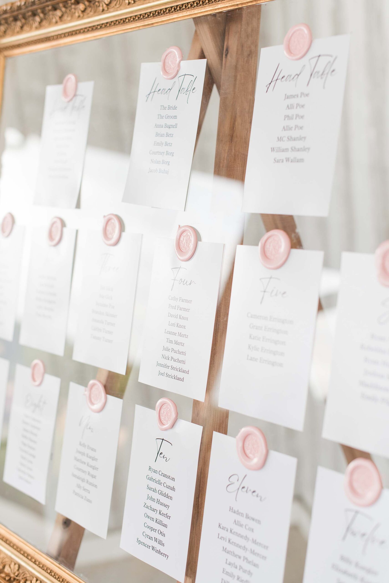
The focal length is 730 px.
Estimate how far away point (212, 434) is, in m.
0.60
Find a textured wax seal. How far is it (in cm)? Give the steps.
Location: (362, 482)
Opposite edges: (360, 457), (365, 505)
Size in pixels = √((365 - 360)² + (505 - 457)²) = 48 px
True size ≈ 3.4 cm
Distance from the camera = focal length · true size / size in pixels = 730 · 3.4 / 48 = 51.7 cm
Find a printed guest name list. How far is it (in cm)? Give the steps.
Location: (295, 129)
Opposite edges: (279, 213), (314, 40)
Size in pixels = √((314 - 279)² + (213 - 40)²) = 177 px
True size ≈ 13.5 cm
Distance from the camera = focal length · true size / size in pixels = 730 · 13.5 / 177 = 55.7 cm
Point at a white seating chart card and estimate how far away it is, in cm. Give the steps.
Location: (271, 336)
Opposite edges: (263, 418), (292, 249)
Size in pixels = √((292 - 263)² + (418 - 249)²) = 171 px
True size ≈ 13.2 cm
Distance from the camera = focal length · true size / size in pixels = 730 · 13.2 / 171 = 56.4 cm
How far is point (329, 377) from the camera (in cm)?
53.8
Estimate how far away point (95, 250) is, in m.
0.71
